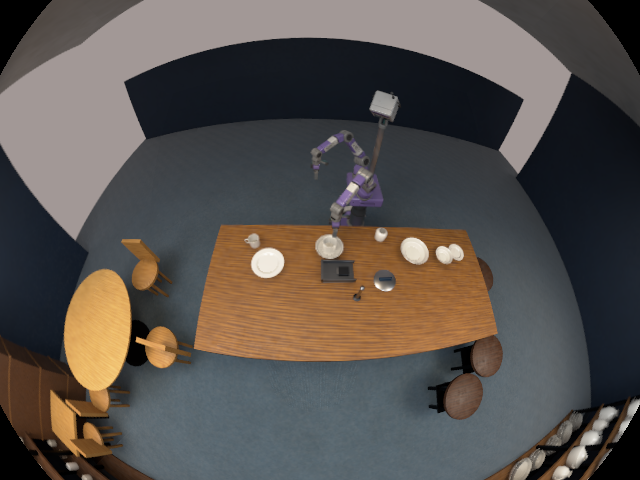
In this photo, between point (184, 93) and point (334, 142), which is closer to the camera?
point (334, 142)

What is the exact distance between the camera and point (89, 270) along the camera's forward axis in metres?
2.176

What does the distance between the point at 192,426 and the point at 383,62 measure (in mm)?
6582

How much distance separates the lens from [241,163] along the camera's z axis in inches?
140.18

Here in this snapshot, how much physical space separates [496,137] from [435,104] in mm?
2504

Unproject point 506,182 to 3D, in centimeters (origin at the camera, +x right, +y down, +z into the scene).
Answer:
(462.9, -142.7, 384.6)

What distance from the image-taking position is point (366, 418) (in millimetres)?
1556

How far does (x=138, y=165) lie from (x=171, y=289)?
12.527 feet

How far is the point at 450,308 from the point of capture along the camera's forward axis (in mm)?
1461

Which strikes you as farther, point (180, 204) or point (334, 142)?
point (180, 204)

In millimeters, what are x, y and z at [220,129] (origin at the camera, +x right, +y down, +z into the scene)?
(-2403, -2669, 4391)

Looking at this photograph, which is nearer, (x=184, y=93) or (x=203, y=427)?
(x=203, y=427)

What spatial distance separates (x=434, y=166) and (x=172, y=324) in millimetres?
5044

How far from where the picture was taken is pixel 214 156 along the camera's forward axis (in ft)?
12.194

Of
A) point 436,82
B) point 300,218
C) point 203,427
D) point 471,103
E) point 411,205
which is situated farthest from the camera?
point 471,103

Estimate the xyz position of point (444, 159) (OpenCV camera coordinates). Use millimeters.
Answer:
(2734, -1767, 3997)

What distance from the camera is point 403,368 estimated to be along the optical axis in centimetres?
184.1

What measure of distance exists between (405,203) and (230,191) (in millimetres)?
2723

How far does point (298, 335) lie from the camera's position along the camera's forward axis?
1351mm

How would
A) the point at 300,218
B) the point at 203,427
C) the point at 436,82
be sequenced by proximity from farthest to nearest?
the point at 436,82 > the point at 300,218 > the point at 203,427

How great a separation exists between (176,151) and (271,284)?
4440 mm

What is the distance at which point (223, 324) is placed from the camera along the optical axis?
1.355 metres

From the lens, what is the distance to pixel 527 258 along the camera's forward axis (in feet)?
8.605
